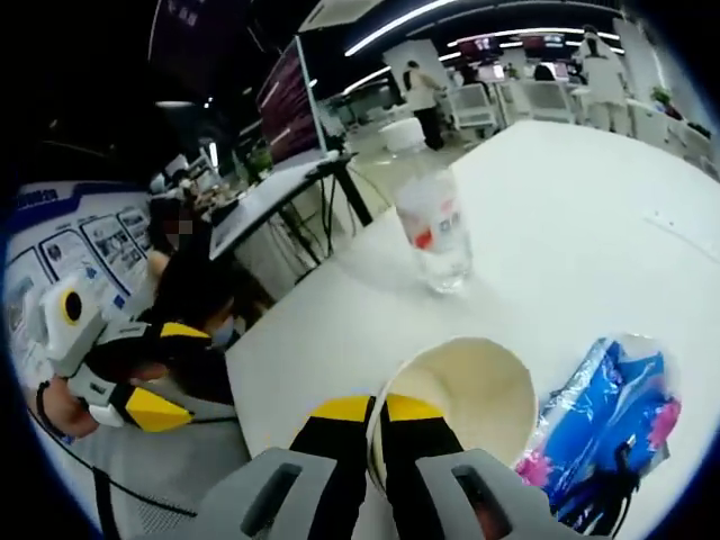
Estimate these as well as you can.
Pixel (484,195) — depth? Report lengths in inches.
14.2

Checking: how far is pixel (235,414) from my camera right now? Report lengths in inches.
9.7

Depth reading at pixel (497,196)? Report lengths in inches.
13.5

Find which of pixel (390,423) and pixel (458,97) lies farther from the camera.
pixel (458,97)

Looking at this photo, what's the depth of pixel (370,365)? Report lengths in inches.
9.0

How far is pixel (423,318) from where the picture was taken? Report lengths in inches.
9.6

